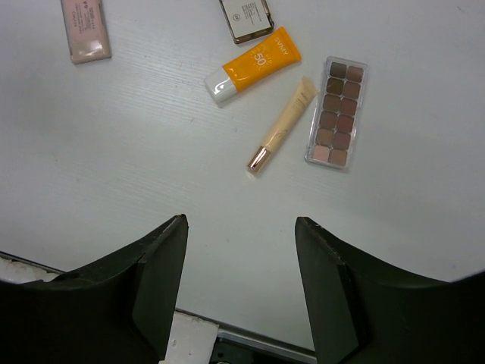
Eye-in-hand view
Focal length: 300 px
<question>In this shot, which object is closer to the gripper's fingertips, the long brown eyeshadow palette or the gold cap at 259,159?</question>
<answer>The gold cap.</answer>
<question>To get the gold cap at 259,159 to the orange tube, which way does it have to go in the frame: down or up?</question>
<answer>Up.</answer>
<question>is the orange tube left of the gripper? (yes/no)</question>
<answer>No.</answer>
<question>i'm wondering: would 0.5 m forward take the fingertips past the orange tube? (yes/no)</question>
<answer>Yes.</answer>
